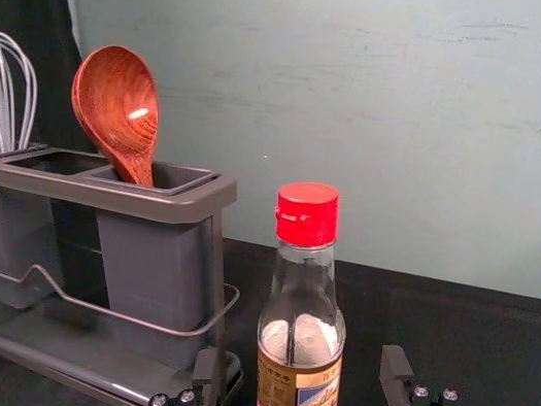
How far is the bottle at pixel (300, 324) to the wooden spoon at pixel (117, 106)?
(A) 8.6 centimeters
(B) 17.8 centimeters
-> B
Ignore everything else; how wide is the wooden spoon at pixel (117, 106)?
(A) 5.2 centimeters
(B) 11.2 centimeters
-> A
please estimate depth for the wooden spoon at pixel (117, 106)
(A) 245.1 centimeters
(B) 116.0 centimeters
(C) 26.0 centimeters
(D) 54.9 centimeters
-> C
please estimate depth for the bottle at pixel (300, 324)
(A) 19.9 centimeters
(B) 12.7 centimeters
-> A
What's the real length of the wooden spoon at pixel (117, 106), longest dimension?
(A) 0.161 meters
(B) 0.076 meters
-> B
